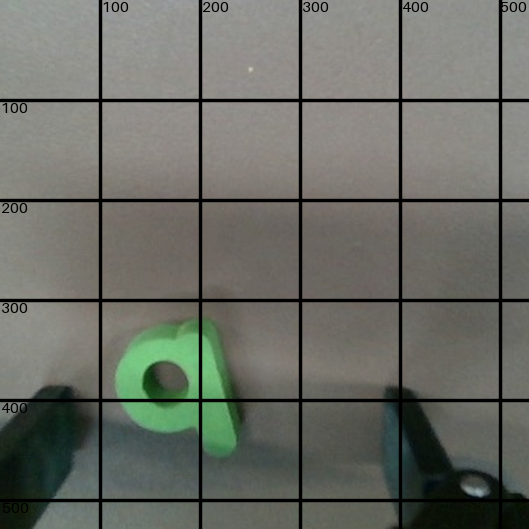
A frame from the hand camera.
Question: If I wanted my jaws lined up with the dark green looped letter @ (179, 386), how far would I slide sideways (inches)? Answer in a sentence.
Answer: Seen from the wrist camera, the dark green looped letter @ (179, 386) is offset from the fingertips by 0.4 inches left.

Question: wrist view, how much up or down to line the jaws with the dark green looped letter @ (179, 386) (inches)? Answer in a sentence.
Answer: Looking through the wrist camera, the vertical separation between the gripper's forward line and the dark green looped letter @ (179, 386) is 0.6 inches up.

